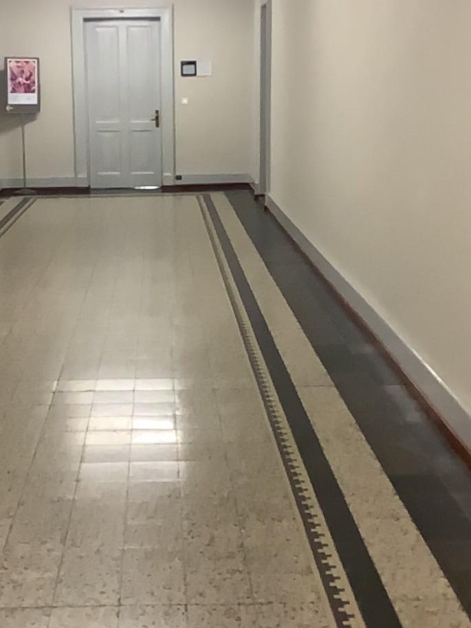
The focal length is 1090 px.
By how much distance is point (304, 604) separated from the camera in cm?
330

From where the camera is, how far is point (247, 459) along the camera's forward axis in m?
4.44

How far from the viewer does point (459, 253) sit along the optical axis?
4.70m

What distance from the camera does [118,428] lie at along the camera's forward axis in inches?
189

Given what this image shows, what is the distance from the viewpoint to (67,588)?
11.1 feet

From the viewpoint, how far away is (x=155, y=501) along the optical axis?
404 cm

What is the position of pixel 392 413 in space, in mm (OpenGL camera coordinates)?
(712, -449, -5093)

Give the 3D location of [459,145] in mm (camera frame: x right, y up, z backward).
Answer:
(942, 713, -4633)

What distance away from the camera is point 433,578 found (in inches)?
136

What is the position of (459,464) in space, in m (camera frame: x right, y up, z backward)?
(0.88, -0.59, -4.43)

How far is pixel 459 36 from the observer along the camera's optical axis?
4.58m

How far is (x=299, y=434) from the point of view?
4.73 m
